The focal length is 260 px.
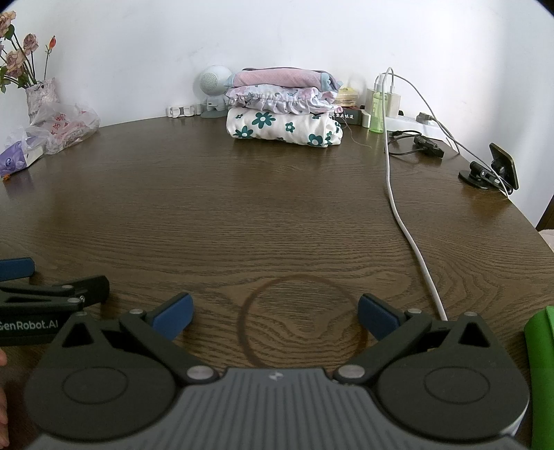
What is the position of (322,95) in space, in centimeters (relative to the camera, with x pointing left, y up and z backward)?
(-5.9, 21.1, -33.7)

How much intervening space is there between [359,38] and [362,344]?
0.665 m

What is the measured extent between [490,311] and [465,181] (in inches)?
10.53

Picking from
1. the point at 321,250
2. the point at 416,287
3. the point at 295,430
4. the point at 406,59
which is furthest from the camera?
the point at 406,59

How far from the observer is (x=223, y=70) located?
0.520 meters

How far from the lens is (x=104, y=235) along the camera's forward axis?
0.218 metres

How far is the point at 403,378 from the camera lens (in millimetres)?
50

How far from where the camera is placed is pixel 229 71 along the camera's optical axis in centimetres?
53.3

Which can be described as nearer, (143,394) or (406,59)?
(143,394)

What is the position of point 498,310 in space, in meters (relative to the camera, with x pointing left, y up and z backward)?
(-0.177, -0.060, -0.150)

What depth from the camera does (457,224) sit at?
242mm

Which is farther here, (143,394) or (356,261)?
(356,261)

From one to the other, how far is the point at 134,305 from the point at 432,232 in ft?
0.895

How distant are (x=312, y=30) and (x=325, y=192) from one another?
0.501 meters

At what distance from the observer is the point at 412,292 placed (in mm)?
171

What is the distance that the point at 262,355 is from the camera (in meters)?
0.138

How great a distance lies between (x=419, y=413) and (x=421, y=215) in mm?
255

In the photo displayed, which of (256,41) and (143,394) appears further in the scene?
(256,41)

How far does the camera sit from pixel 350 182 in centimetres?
30.3

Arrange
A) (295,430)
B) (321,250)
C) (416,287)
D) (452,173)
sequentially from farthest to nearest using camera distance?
(452,173)
(321,250)
(416,287)
(295,430)

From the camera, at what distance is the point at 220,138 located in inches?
17.03

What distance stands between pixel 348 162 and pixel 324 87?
0.390 ft

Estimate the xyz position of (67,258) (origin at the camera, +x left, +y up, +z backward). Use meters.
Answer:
(0.214, -0.021, -0.191)
